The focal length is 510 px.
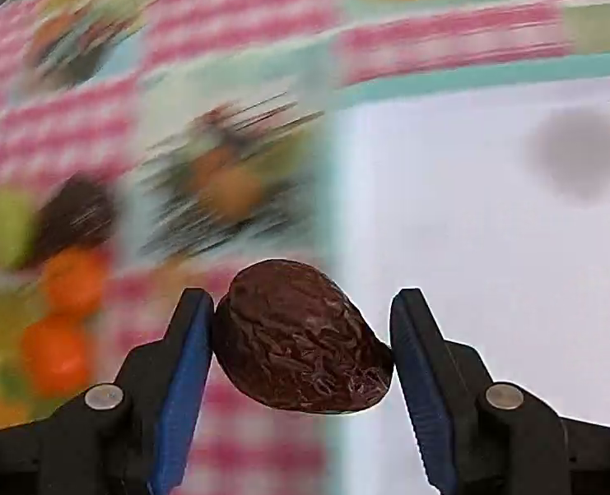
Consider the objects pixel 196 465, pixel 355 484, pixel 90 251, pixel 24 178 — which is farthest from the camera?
pixel 24 178

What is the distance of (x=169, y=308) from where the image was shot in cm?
23.8

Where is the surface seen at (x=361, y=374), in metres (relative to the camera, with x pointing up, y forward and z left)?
(-0.029, 0.111, -0.013)

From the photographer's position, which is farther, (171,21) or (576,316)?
(171,21)

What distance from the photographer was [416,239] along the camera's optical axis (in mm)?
218

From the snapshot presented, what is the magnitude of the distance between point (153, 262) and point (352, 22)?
16.8cm

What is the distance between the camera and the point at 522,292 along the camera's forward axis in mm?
200

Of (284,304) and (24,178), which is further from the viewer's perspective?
(24,178)

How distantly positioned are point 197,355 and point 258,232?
14.3cm

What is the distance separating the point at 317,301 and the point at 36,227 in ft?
0.676

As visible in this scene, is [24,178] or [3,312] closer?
[3,312]

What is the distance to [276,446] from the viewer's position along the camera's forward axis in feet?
0.678

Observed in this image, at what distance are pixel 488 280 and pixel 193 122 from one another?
0.571 ft

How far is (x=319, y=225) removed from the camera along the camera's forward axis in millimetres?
234

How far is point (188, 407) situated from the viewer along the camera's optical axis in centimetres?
8.9

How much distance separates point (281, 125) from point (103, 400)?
0.202m

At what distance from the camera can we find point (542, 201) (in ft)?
0.685

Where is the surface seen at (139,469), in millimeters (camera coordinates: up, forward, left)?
(-33, 66, 24)

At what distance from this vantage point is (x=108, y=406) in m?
0.074

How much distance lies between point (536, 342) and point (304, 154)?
14.1 centimetres

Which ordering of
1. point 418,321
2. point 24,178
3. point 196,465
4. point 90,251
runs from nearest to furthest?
point 418,321
point 196,465
point 90,251
point 24,178

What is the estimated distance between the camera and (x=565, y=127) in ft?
0.707

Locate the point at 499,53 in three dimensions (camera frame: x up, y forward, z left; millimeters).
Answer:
(98, 234, -102)
